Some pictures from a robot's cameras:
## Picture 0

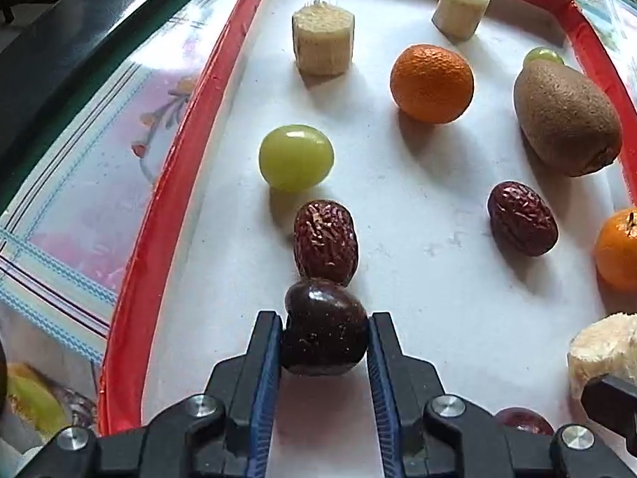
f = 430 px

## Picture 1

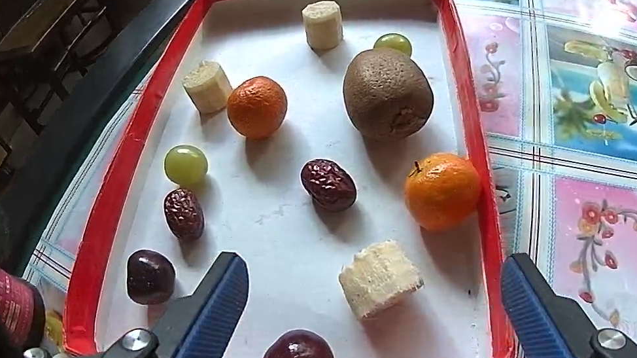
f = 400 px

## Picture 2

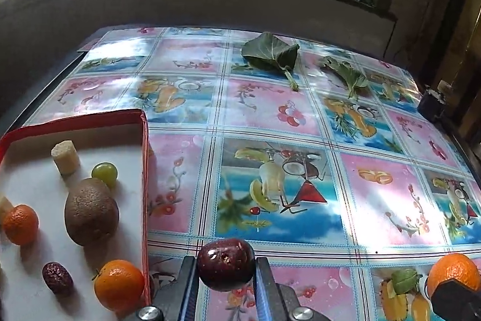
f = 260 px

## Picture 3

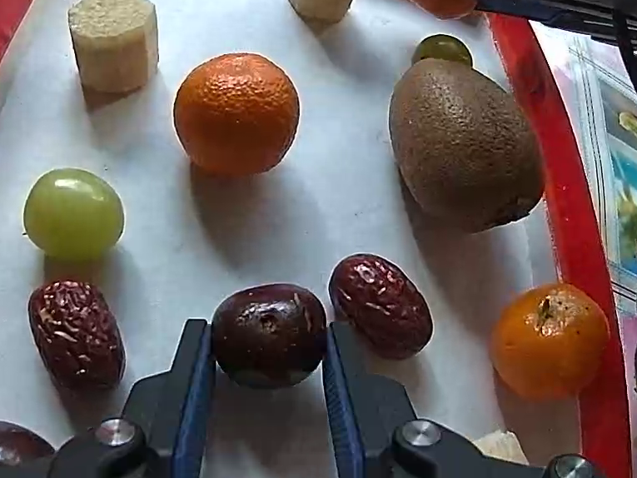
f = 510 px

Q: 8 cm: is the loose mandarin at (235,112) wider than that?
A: No.
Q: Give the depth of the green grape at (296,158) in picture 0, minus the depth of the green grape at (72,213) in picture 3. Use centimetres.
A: 2.6 cm.
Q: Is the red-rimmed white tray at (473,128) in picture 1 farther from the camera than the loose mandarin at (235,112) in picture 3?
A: Yes.
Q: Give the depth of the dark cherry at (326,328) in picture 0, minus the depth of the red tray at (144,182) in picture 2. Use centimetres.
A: -10.7 cm.
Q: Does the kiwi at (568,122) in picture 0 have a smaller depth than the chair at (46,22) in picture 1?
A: Yes.
